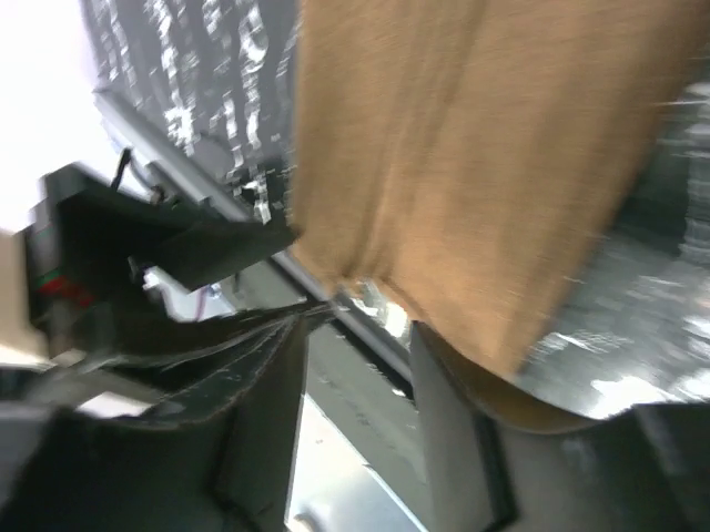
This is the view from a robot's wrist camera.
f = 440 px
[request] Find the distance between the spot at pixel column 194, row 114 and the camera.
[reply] The distance between the lens and the spot at pixel column 194, row 114 is 0.385 metres.
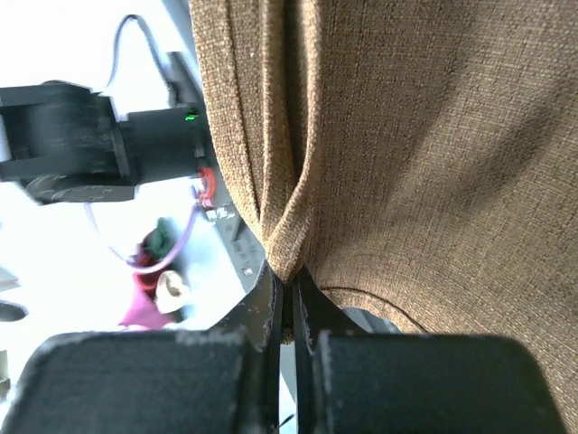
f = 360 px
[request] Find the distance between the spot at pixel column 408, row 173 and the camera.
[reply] The distance between the lens and the spot at pixel column 408, row 173 is 0.138 metres.
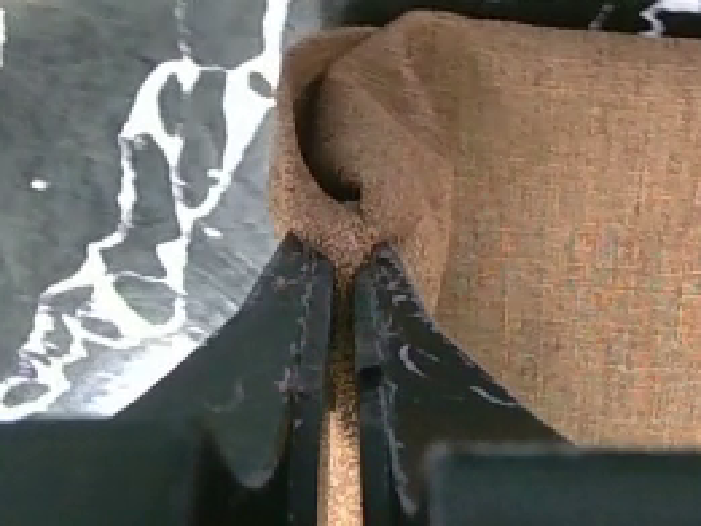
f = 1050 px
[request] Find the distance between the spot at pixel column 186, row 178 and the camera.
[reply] The distance between the lens and the spot at pixel column 186, row 178 is 0.223 metres.
